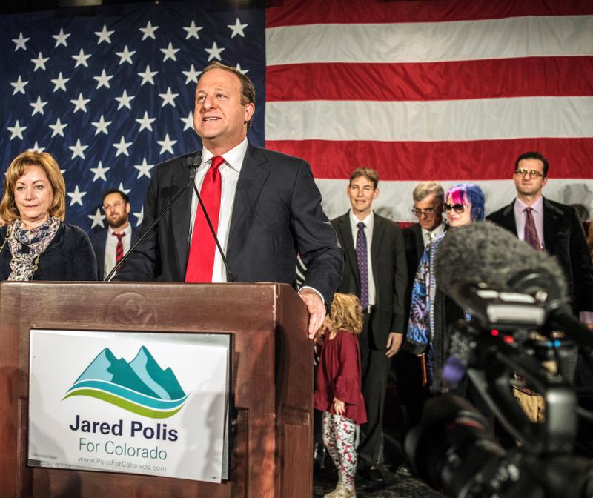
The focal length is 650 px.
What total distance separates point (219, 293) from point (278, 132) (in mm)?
4007

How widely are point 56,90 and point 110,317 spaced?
4.79 m

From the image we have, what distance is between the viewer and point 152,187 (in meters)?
2.21

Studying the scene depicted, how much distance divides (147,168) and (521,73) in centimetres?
309

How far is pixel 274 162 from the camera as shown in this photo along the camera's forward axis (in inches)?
84.4

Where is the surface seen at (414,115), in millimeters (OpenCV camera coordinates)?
(934, -1057, 5117)

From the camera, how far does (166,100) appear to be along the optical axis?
18.0ft

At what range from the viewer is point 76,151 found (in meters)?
5.60

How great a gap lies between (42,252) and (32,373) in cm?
132

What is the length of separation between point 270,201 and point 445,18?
12.1ft

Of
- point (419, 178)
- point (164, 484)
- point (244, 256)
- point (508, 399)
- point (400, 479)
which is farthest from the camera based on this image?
point (419, 178)

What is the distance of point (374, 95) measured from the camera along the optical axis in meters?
5.16

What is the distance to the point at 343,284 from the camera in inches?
167

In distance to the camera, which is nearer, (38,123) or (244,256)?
(244,256)

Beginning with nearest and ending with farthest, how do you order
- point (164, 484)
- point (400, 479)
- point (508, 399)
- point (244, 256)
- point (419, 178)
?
1. point (508, 399)
2. point (164, 484)
3. point (244, 256)
4. point (400, 479)
5. point (419, 178)

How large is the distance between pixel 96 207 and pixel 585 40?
4118 mm

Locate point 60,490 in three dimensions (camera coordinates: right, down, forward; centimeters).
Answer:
(-54, 56, 149)

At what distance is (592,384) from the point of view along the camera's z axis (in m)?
4.07

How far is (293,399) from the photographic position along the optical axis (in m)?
1.52

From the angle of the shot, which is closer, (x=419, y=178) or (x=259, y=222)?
(x=259, y=222)

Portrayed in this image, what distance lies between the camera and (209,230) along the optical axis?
6.53 feet

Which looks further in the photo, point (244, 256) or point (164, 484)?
point (244, 256)

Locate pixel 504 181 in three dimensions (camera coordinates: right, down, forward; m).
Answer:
(1.59, -0.52, 4.94)
